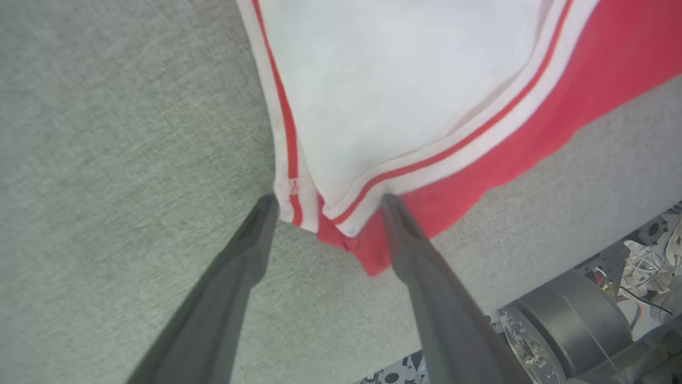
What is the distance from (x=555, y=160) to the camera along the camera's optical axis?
122 mm

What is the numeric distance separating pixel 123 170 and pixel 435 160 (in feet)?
0.387

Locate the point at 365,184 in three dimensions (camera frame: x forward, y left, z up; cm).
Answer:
(10.7, -1.0, 0.3)

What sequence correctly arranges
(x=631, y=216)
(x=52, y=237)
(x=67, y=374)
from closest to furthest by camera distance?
(x=52, y=237), (x=67, y=374), (x=631, y=216)

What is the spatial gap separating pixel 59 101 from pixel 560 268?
0.260 m

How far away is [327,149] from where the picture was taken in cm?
10.1

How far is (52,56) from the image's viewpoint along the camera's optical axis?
78 mm

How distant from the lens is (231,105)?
0.091 metres

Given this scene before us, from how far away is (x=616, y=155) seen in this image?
12.9cm

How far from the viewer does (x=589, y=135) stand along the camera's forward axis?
119 millimetres

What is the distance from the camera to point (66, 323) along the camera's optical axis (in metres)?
0.113

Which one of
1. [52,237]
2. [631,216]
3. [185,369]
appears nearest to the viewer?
[185,369]

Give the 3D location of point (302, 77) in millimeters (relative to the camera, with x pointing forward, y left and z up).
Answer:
(89, 13, 39)

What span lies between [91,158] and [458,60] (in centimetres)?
13.7

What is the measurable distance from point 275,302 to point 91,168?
91 millimetres

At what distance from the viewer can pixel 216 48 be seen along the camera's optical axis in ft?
0.275

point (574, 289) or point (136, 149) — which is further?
point (574, 289)

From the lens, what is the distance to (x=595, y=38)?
9.8 cm

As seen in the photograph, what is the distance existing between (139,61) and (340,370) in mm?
184

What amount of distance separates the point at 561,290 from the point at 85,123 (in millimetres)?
506

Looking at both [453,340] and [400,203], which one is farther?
[400,203]

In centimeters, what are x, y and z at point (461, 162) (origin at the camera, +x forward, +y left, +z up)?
(10.8, -5.0, 1.2)

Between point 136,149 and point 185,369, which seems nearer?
point 185,369
